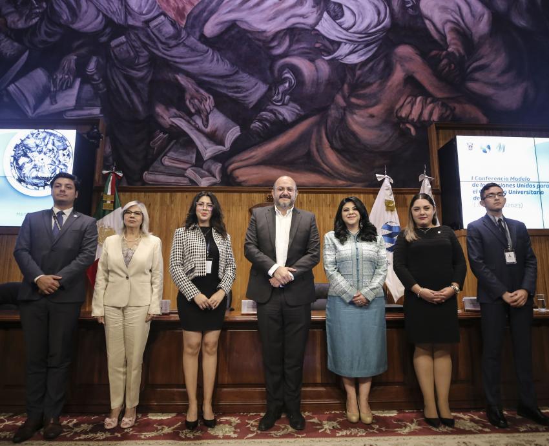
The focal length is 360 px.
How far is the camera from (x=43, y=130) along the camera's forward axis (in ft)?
15.8

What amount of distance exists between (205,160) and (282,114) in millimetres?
1249

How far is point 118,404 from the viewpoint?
240 centimetres

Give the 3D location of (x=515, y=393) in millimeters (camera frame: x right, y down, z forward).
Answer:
(1895, 1342, 2799)

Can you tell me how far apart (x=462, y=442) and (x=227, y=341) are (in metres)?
1.66

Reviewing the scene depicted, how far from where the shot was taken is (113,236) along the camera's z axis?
8.55 ft

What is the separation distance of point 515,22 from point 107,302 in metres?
6.40

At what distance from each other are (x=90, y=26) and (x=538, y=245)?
682 cm

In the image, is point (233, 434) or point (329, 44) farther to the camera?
point (329, 44)

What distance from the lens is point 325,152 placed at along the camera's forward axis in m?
4.89

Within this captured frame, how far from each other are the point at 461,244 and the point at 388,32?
314 centimetres

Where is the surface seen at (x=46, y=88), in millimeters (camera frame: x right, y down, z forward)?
(-3164, -1866, 4938)

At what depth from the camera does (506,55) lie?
5.12 metres

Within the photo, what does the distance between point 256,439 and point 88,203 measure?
12.2 feet

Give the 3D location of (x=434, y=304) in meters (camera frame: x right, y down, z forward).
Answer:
(1.10, 0.56, 2.45)

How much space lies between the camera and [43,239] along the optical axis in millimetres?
2461

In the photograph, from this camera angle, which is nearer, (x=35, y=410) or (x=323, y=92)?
(x=35, y=410)

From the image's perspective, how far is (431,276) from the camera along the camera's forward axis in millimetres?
2480

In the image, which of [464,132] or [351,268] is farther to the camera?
[464,132]

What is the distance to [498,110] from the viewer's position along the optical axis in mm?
5059

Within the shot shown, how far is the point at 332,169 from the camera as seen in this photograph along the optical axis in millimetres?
4883
